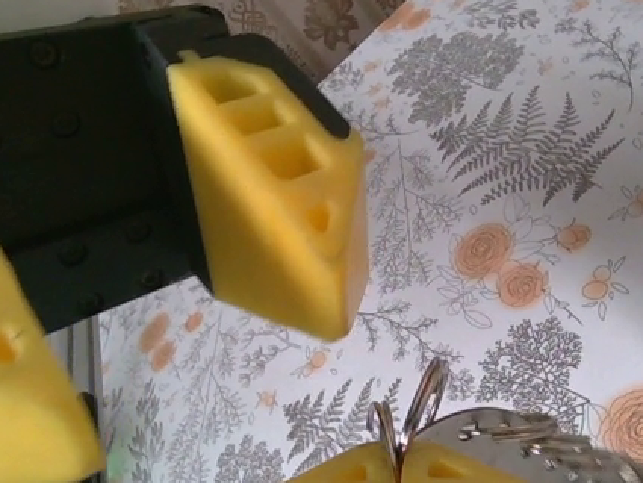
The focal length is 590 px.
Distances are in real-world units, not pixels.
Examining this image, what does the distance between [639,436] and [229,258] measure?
0.202 metres

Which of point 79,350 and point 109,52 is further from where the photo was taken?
point 79,350

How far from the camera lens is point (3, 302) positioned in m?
0.080

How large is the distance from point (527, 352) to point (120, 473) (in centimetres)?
32.9

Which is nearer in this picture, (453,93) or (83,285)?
(83,285)

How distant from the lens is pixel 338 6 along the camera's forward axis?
69.1cm

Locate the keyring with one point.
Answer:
[424, 408]

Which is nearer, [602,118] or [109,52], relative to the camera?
[109,52]

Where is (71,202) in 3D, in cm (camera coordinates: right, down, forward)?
(-5.7, -0.9, 14.2)

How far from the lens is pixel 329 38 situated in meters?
0.706

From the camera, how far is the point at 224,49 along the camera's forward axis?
0.128 meters

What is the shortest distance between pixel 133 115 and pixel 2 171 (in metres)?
0.030

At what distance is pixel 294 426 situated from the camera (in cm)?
37.2

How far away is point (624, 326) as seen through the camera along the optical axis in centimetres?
26.8

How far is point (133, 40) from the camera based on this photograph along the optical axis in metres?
0.135

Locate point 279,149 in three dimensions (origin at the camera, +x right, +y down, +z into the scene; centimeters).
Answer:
(-0.7, -1.7, 11.0)

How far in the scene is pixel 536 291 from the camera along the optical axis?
1.023ft

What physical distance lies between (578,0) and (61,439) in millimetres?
479
